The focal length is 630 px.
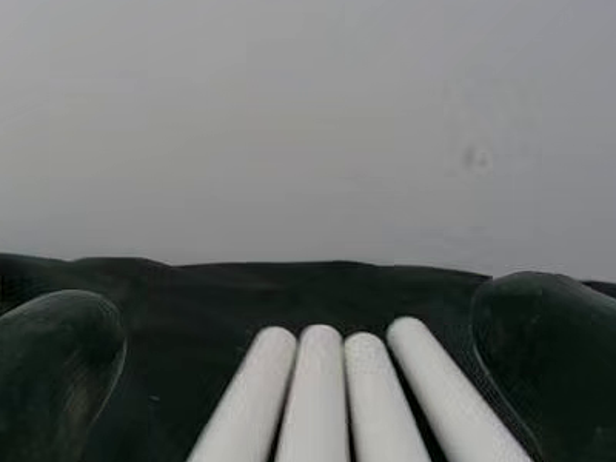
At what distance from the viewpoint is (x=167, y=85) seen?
1.693ft

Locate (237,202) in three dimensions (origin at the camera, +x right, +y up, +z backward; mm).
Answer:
(-61, 25, -535)

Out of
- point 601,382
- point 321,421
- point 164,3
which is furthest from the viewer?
point 164,3

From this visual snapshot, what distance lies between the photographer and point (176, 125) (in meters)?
0.522

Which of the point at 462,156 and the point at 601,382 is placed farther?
the point at 462,156

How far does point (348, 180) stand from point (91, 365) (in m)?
0.465

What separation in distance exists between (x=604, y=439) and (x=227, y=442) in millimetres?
196

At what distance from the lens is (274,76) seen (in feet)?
1.703

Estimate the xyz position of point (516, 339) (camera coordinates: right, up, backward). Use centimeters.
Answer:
(2.9, -1.5, -9.2)

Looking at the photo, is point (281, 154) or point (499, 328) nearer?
point (499, 328)

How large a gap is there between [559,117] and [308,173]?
0.694 ft

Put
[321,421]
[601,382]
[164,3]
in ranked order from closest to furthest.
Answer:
[601,382] → [321,421] → [164,3]

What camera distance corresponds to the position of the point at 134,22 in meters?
0.505

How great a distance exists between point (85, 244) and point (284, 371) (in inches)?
11.65

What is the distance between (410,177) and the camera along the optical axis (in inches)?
21.30

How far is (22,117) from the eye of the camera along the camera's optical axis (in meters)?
0.514

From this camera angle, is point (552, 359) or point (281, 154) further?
point (281, 154)

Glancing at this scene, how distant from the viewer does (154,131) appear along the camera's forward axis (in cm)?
52.2

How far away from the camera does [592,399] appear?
0.249 feet

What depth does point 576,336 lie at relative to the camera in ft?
0.265

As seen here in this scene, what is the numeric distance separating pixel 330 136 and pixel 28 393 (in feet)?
1.567

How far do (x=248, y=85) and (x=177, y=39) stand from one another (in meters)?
0.069

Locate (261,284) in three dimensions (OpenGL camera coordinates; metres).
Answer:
(-0.039, -0.043, -0.510)
